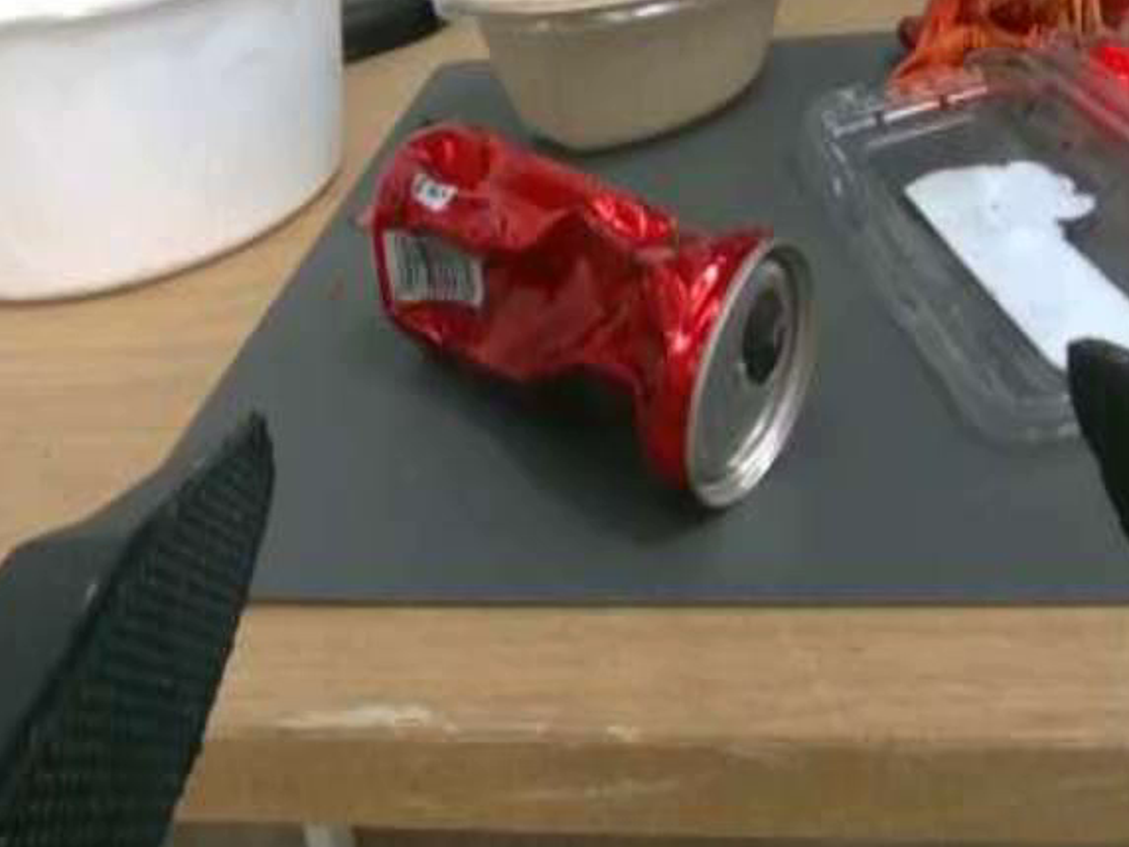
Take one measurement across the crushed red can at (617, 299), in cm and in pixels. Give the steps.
True size ≈ 13.2 cm
Edge pixels: (388, 170), (800, 403)
Size in the image = √((800 − 388)² + (403 − 170)²) = 473 px
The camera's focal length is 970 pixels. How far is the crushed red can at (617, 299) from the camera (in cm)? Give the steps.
Distance = focal length × true size / size in the image = 970 × 13.2 / 473 = 27.1 cm
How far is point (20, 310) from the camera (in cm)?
37.6
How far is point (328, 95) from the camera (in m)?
0.433
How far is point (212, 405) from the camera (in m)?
0.307
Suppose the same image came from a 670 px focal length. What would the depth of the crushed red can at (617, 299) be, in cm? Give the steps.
Distance = focal length × true size / size in the image = 670 × 13.2 / 473 = 18.7 cm
